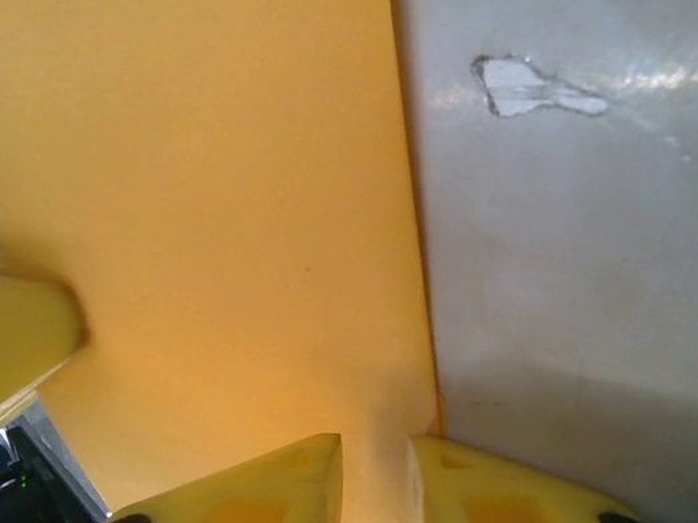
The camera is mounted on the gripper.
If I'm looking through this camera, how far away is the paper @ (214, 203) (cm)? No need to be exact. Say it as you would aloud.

Ten centimetres.

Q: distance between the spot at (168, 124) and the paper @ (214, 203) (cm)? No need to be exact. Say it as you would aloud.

Two centimetres.

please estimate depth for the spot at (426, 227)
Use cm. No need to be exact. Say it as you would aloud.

Eight centimetres.

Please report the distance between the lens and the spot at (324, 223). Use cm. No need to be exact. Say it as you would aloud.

Nine centimetres.

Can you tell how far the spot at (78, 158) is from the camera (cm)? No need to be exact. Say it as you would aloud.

Twelve centimetres.

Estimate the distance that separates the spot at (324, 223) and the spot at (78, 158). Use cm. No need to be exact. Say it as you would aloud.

Seven centimetres.

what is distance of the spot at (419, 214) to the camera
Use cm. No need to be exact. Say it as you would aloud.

Eight centimetres.

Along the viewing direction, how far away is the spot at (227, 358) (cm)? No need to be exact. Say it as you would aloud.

Eleven centimetres.

